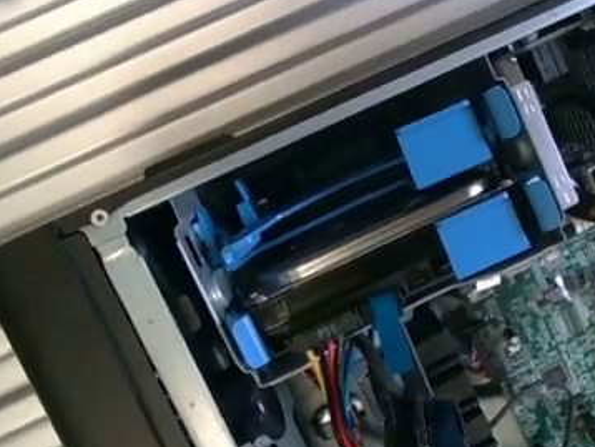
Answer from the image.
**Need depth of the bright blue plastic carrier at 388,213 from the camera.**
224 millimeters

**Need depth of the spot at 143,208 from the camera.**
198 millimeters

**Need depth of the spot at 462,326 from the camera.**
355 millimeters

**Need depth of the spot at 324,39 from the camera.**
363 millimeters

